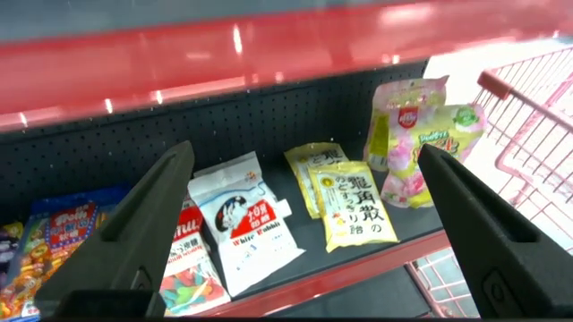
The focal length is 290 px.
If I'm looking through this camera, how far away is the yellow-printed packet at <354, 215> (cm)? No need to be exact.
55 cm, roughly.

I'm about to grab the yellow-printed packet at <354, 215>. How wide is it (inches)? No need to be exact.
I'd put it at 5 in.

